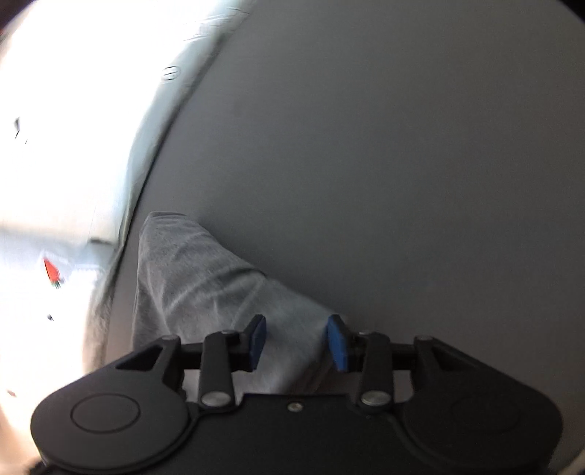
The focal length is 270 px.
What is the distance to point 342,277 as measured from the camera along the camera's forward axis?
20.1cm

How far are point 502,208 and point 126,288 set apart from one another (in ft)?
1.860

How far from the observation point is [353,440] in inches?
1.73

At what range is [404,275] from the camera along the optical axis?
177 mm

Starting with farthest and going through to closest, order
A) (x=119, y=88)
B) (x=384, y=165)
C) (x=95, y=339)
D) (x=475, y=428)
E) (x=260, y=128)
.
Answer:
(x=95, y=339)
(x=119, y=88)
(x=260, y=128)
(x=384, y=165)
(x=475, y=428)

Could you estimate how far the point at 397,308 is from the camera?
17.7cm

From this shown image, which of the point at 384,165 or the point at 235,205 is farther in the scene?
the point at 235,205

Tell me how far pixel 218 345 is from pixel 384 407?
57 mm

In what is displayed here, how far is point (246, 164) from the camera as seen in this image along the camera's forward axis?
0.277 meters

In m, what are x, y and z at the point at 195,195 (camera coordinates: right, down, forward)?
(-0.135, -0.076, 0.328)

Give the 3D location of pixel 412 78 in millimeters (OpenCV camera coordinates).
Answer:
(96, -152, 185)

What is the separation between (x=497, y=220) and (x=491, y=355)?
0.088 m

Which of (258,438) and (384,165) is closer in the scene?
(258,438)

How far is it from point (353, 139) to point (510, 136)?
129 mm

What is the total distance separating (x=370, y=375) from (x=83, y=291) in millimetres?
690

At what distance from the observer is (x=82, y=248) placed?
0.447 m

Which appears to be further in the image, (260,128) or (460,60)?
(260,128)

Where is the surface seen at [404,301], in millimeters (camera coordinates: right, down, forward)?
(70, 32, 175)

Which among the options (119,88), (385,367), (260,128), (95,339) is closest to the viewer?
(385,367)

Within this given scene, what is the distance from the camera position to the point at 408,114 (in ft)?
0.606

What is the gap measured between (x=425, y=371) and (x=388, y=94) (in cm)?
21.7

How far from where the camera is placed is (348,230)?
0.202m

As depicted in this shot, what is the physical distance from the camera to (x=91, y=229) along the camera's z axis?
0.449 metres
